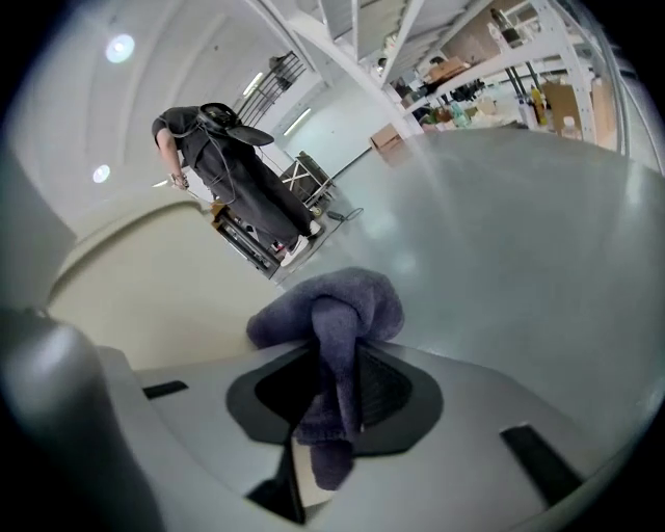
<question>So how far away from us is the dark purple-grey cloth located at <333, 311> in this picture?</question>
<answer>Roughly 9 centimetres.</answer>
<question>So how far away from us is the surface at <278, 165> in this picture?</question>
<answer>Roughly 277 centimetres.</answer>
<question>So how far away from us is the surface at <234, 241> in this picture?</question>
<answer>Roughly 155 centimetres.</answer>
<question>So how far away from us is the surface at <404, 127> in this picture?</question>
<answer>Roughly 148 centimetres.</answer>
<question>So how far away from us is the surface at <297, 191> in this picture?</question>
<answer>Roughly 229 centimetres.</answer>
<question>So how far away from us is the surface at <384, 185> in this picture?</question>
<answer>Roughly 92 centimetres.</answer>
